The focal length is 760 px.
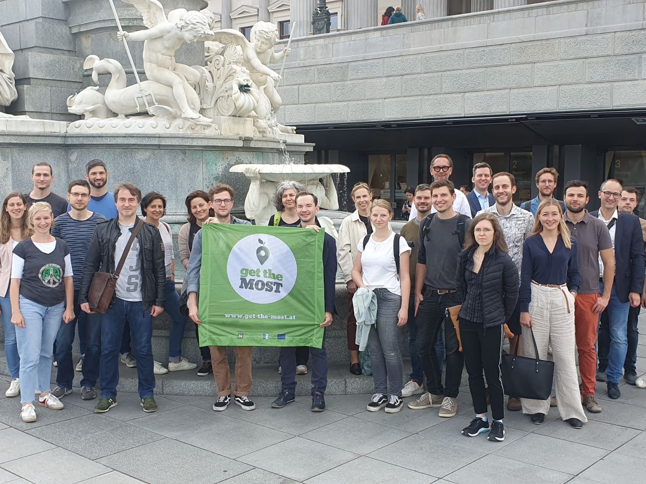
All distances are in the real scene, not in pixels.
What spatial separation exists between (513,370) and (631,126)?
473 inches

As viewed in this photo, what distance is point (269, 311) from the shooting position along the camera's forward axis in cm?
627

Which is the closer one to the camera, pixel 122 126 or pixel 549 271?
pixel 549 271

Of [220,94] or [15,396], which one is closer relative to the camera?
[15,396]

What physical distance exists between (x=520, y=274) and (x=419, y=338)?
96 centimetres

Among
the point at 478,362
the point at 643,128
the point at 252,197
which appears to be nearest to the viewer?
the point at 478,362

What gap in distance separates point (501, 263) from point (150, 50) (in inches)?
236

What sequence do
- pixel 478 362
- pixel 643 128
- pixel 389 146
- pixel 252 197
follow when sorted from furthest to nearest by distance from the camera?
pixel 389 146 → pixel 643 128 → pixel 252 197 → pixel 478 362

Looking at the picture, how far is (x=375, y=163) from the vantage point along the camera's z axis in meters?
22.7

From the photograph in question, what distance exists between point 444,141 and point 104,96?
1141cm

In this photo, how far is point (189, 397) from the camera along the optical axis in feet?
21.5

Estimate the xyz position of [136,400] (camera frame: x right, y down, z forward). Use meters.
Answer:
(-1.56, 1.33, 6.43)

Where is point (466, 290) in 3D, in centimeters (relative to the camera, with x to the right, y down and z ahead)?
(106, 36, 558)

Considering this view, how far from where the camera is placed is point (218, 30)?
34.9ft

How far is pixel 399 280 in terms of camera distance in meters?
6.11

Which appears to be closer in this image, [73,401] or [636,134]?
[73,401]

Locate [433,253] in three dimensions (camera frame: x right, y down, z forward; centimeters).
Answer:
(88, 9, 599)

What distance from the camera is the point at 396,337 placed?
6.17m

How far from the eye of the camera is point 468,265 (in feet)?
18.3

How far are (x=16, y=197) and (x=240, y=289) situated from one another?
1955 millimetres

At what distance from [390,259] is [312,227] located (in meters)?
0.70

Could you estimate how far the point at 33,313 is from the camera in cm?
601

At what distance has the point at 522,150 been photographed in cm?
1948
